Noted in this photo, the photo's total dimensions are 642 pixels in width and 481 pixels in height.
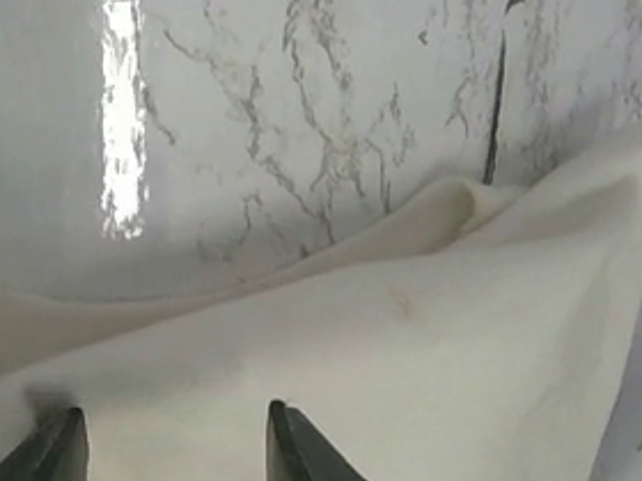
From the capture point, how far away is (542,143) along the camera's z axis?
11.03 inches

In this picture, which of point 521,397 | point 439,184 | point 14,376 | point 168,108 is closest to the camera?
point 14,376

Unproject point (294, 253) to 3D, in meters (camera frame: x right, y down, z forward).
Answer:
(-0.007, 0.003, 0.211)

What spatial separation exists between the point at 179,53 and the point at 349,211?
0.225ft

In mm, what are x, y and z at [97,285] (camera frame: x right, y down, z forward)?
(-43, 9, 169)

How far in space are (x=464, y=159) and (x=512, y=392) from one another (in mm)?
67

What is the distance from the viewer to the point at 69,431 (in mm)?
123

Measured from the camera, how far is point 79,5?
0.149 metres

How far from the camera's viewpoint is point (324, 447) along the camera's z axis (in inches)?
4.75

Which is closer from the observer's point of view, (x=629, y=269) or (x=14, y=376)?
(x=14, y=376)

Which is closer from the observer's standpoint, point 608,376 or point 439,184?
point 439,184

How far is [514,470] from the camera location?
28.5cm

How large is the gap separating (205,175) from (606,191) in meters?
0.143

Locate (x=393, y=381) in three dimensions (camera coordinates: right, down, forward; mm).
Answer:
(17, 34, 219)

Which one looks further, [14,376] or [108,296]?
[108,296]

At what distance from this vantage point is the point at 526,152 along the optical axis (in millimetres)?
275

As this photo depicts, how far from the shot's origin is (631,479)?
45.3cm

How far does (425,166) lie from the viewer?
239mm

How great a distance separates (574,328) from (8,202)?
0.596 feet

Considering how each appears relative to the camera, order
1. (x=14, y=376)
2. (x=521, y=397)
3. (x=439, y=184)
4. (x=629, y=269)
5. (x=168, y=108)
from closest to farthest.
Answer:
(x=14, y=376) → (x=168, y=108) → (x=439, y=184) → (x=521, y=397) → (x=629, y=269)

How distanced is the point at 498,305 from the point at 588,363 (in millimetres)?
68

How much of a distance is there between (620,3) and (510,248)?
92 millimetres

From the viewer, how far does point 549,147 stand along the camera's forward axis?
0.932ft
